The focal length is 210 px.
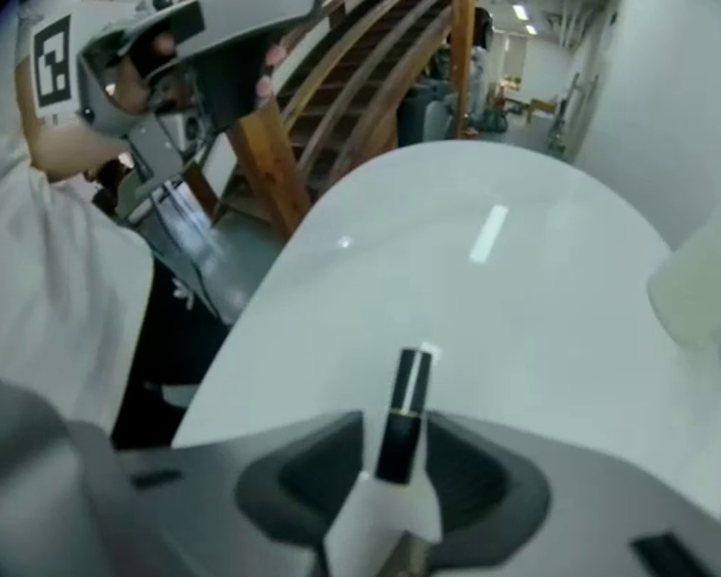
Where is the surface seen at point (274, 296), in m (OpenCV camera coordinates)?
(-0.077, 0.006, 0.190)

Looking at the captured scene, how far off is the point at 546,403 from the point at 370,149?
1.67m

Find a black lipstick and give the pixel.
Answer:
(404, 410)

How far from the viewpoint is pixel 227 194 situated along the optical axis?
1878mm

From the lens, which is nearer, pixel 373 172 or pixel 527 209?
pixel 527 209

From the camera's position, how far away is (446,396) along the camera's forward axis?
116 millimetres

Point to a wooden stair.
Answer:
(360, 49)

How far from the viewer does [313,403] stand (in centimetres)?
13.0

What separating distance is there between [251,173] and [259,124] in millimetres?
185

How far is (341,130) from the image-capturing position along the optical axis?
4.198 feet

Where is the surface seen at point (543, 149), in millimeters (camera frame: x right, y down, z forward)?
(2435, -2030, 2100)

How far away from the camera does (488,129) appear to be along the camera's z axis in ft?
7.78

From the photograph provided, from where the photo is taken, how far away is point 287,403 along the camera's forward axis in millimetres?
133

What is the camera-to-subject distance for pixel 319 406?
0.13m

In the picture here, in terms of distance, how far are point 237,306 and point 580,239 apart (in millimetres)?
1632

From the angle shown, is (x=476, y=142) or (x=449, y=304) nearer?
(x=449, y=304)

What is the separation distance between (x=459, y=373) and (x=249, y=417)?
0.15m

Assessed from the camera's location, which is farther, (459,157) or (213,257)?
(213,257)

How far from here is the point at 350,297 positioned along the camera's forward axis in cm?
17.3
